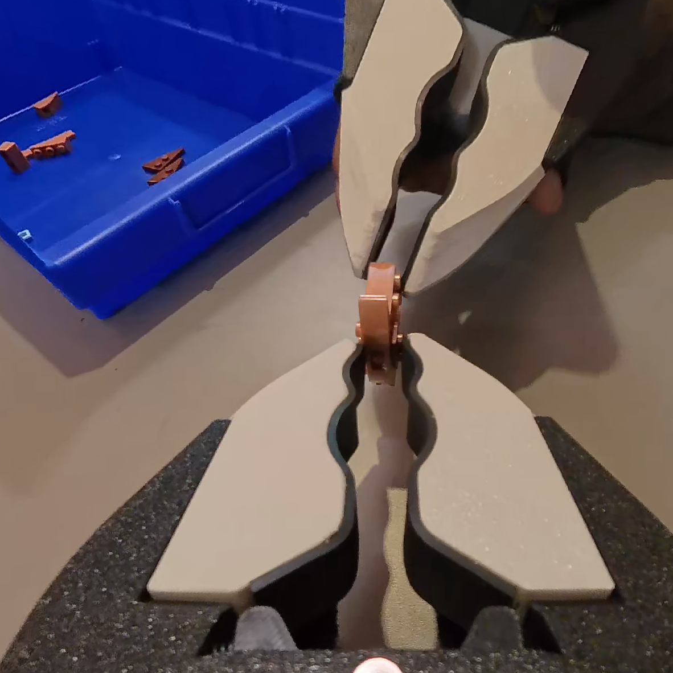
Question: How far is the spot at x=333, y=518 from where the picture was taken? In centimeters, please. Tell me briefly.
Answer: Measured from the camera, the spot at x=333, y=518 is 7.2 centimeters away.

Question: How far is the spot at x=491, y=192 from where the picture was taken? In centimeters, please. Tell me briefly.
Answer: Measured from the camera, the spot at x=491, y=192 is 13.8 centimeters away.

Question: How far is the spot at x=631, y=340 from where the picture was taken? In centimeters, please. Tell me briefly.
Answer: Measured from the camera, the spot at x=631, y=340 is 20.3 centimeters away.

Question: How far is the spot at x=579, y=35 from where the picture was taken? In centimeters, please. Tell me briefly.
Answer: Measured from the camera, the spot at x=579, y=35 is 14.5 centimeters away.

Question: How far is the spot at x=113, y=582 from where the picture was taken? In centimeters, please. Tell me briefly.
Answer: Measured from the camera, the spot at x=113, y=582 is 6.5 centimeters away.

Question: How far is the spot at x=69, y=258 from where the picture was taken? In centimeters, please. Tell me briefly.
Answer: Measured from the camera, the spot at x=69, y=258 is 21.1 centimeters away.

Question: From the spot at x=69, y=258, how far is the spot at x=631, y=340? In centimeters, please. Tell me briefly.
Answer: The distance of the spot at x=69, y=258 from the spot at x=631, y=340 is about 25.2 centimeters.

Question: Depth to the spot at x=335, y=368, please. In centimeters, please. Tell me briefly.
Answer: The estimated depth of the spot at x=335, y=368 from the camera is 11.2 centimeters.

